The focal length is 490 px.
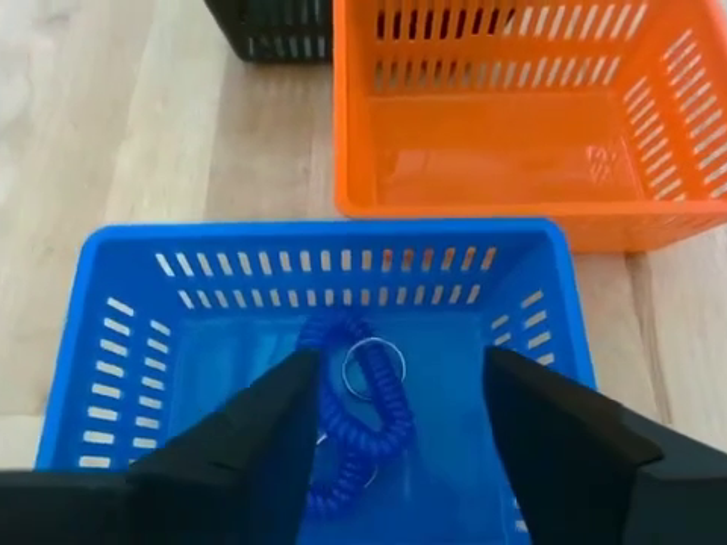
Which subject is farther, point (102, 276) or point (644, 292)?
point (644, 292)

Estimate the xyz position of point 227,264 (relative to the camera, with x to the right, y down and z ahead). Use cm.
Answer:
(-4.7, -0.3, 17.0)

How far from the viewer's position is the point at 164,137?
24.1 cm

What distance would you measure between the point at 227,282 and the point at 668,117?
7.90 inches

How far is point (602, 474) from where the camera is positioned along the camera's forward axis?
0.209 feet

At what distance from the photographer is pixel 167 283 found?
0.175 m

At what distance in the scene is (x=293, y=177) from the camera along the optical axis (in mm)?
233

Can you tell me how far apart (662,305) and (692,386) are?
1.36 inches

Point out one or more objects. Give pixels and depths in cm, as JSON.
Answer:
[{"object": "blue spring keychain", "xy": [355, 409], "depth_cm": 19.0}]

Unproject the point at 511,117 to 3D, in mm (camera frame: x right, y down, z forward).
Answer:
(73, -77, 247)

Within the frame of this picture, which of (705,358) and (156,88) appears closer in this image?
(705,358)

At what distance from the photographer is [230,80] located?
25.6cm

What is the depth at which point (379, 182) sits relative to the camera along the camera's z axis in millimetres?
231

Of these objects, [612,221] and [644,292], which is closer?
[612,221]

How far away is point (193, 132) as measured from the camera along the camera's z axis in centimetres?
24.2

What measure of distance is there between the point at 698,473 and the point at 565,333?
9.2cm

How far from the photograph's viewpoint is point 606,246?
0.678ft
